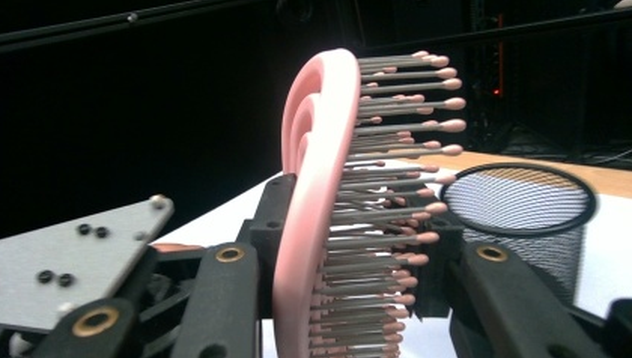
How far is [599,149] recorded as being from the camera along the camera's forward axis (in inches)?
62.18

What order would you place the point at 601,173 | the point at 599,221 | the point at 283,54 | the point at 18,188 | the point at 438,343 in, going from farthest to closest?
1. the point at 283,54
2. the point at 18,188
3. the point at 601,173
4. the point at 599,221
5. the point at 438,343

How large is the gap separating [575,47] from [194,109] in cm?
150.7

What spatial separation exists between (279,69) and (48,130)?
2.606ft

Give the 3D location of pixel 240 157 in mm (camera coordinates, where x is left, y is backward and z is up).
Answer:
(298, -1284, 86)

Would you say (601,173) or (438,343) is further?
(601,173)

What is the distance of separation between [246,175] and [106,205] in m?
0.492

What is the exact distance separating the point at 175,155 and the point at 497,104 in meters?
1.659

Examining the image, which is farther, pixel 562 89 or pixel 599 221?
pixel 562 89

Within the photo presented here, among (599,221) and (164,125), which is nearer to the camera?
(599,221)

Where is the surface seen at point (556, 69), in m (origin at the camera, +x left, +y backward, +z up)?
(-1.067, -1.444, 0.486)

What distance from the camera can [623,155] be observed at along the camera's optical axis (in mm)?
1496

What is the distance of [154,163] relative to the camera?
1.072 m

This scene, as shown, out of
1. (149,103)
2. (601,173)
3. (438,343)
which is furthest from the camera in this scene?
(149,103)

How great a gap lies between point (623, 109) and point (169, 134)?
1.920m

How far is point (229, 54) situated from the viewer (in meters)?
1.181

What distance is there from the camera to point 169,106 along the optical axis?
3.521 ft

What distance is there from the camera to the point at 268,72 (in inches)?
51.28

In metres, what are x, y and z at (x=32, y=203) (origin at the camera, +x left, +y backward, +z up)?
(0.774, -0.884, -0.068)

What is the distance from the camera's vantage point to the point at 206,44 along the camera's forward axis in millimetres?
1120

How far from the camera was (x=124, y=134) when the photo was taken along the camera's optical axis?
1000 mm

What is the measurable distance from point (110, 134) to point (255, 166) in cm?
52.2

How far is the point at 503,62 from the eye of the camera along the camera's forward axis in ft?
5.699
